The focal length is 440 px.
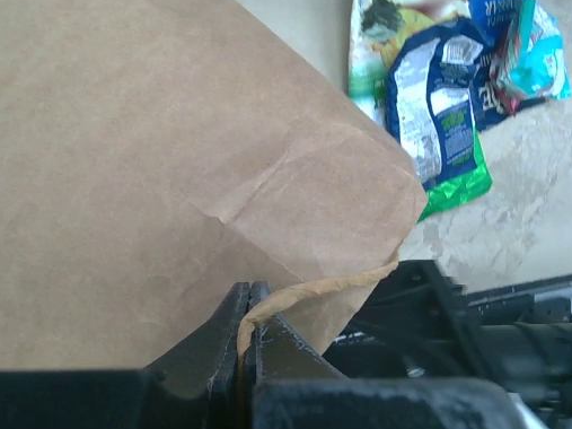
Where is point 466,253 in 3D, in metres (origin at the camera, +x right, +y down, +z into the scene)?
(0.234, 0.051, 0.573)

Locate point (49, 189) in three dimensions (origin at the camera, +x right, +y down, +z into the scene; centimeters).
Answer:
(-8.6, -0.9, 15.7)

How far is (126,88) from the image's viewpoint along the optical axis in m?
0.163

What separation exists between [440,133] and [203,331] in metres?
0.463

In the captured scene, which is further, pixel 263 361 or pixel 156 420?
pixel 263 361

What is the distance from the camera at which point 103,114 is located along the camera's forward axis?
0.529ft

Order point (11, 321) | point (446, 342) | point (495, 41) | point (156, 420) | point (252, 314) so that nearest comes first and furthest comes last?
point (156, 420) < point (252, 314) < point (11, 321) < point (446, 342) < point (495, 41)

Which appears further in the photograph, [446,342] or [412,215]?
[446,342]

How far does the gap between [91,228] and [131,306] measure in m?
0.032

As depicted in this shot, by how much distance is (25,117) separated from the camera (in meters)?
0.158

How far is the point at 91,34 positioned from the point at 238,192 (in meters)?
0.082

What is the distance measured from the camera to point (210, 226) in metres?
0.160

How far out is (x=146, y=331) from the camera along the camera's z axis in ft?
0.524

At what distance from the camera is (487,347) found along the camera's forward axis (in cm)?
24.6

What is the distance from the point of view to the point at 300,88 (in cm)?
17.8

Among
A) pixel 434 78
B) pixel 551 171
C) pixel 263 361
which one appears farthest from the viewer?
pixel 551 171

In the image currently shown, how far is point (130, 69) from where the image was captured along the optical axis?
16.4 centimetres

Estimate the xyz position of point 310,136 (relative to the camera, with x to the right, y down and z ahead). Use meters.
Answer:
(0.010, -0.030, 0.171)

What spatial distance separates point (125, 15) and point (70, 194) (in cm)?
7.2

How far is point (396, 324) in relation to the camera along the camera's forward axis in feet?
0.848

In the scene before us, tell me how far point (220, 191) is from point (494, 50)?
502mm

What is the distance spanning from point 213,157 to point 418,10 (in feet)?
1.290

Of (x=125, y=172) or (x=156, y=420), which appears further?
(x=125, y=172)
